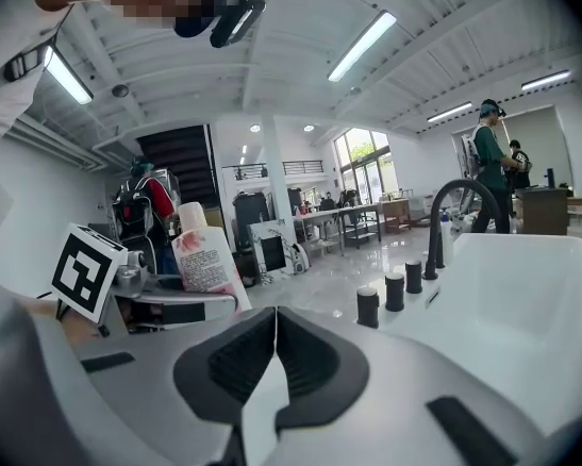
Is the distance from the camera to the surface at (360, 118) greater than the distance to the surface at (304, 277)?
Yes
Are the camera and the surface at (201, 177) separated by more than 190 centimetres?
Yes
Tell me how far into the scene the surface at (402, 164) sits, measured from the camera. Report lengths in centimeters. Don't use digits.
Four hundred seventy-one centimetres
which one closer to camera, the surface at (156, 106) or the surface at (172, 283)?
The surface at (172, 283)
What is the depth value of the surface at (262, 199) (centimeters)? Don't use digits.
Two hundred eighty-one centimetres
Determine the distance from the surface at (172, 283) to the surface at (360, 118). Report lengths in centimeters. Don't use digits.
Four hundred seventy-three centimetres
How far is it from the surface at (156, 106) over to the surface at (201, 177) (centimeters)? Don't use digits.
One hundred eighty-eight centimetres
